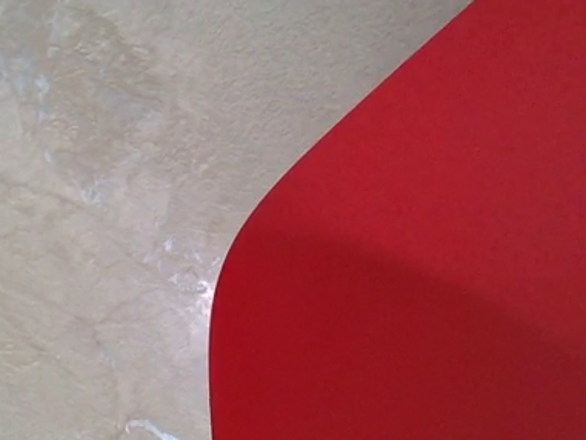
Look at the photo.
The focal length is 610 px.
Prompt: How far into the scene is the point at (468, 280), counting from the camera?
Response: 11.6cm

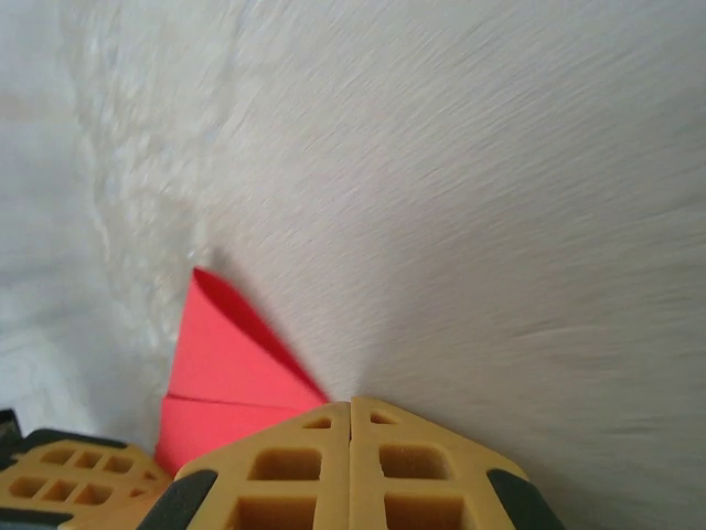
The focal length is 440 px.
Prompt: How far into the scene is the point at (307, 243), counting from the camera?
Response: 9.4cm

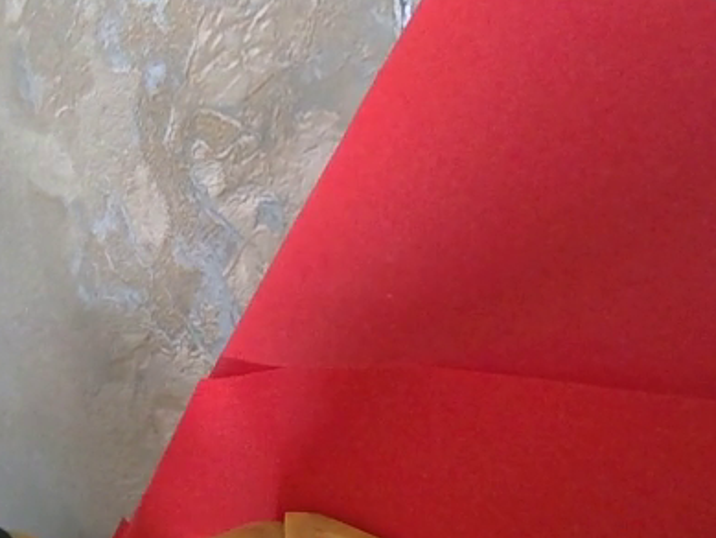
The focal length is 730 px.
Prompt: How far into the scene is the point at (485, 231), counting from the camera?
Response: 6.5cm

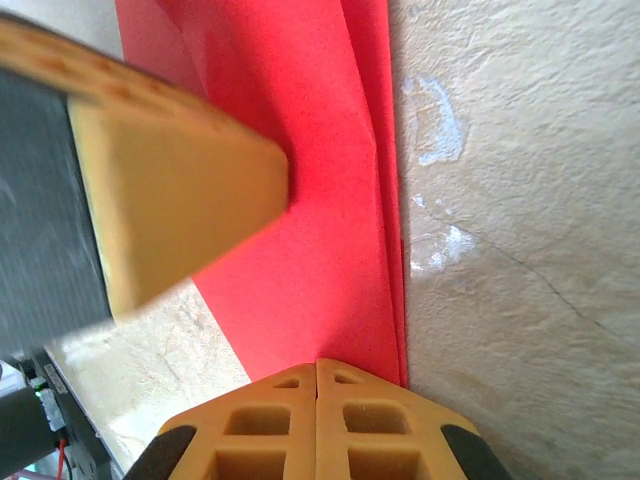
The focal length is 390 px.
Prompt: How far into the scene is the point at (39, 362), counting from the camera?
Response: 36.0cm

